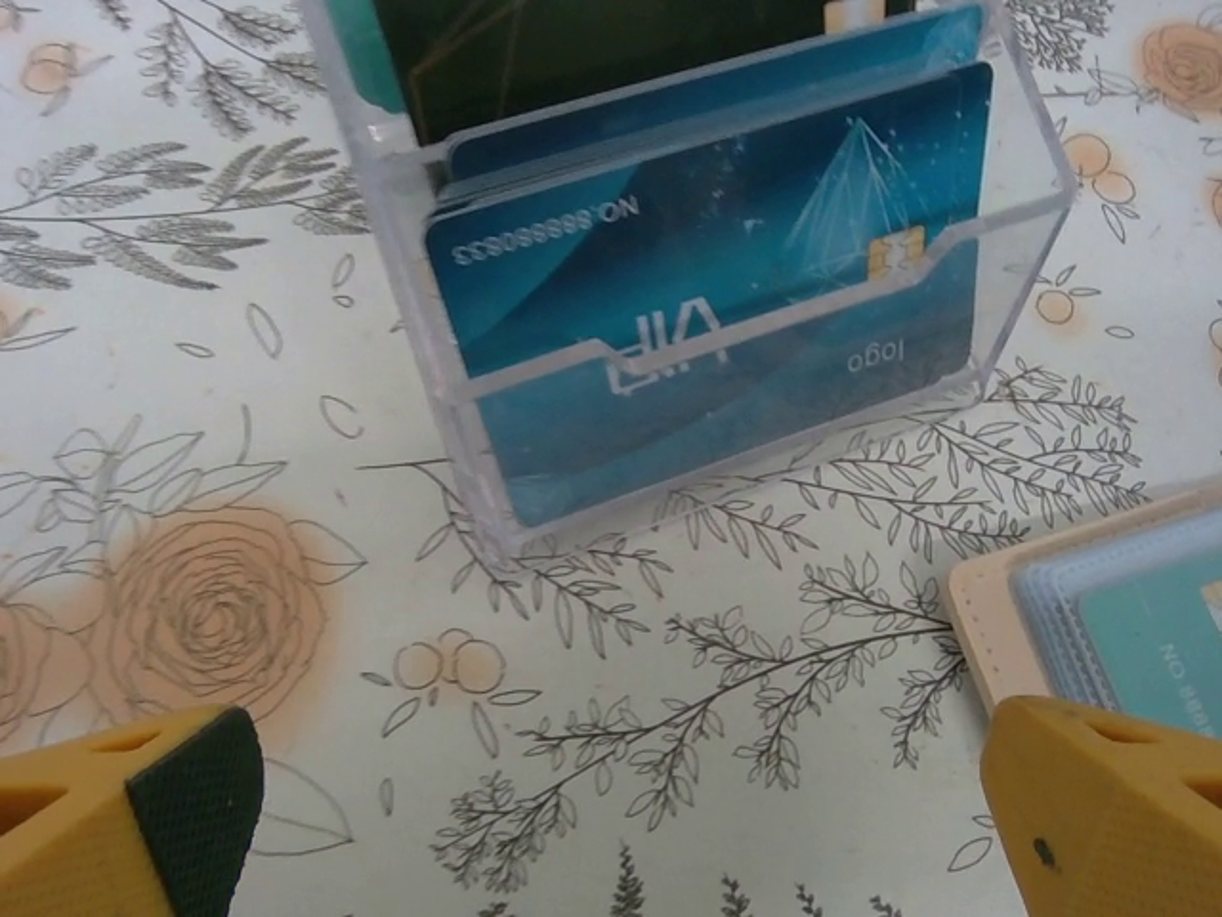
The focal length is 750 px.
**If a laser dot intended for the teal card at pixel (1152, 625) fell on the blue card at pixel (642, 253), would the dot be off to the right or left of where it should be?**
left

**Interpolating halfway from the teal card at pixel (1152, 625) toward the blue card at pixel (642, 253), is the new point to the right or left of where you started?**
left

